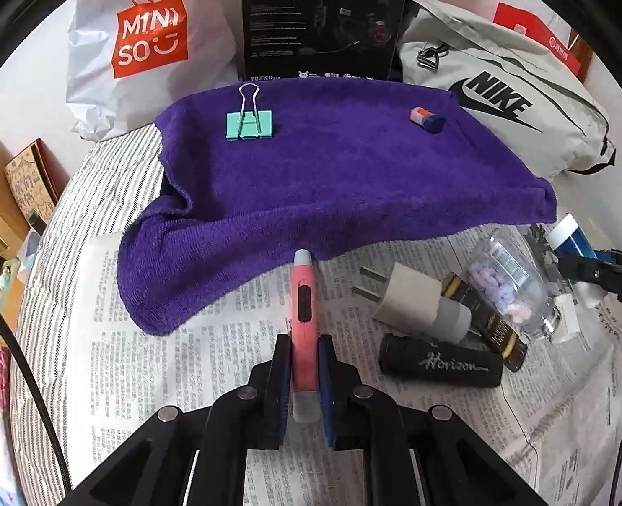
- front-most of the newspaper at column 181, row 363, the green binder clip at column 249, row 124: The newspaper.
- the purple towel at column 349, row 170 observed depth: 19.1 centimeters.
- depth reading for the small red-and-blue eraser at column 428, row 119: 23.5 centimeters.
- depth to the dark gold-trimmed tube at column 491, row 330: 12.0 centimeters.
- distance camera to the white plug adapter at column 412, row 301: 11.2 centimeters.
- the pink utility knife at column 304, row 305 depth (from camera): 11.6 centimeters.
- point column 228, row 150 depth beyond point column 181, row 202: 6.9 centimeters.
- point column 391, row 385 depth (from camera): 11.1 centimeters.
